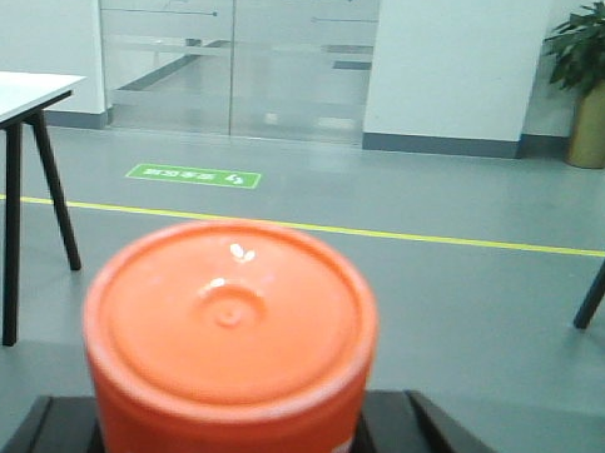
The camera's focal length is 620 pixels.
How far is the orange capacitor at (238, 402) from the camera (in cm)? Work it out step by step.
Actual size ~ 3.7 cm
Endpoints: (97, 402), (362, 402)
Size in the image = 362 - 97 = 265 px
Distance = focal length * actual size / size in the image = 620 * 3.7 / 265 = 8.7 cm
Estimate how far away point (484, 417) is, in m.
1.652
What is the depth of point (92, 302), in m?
0.090
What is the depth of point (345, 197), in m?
3.118
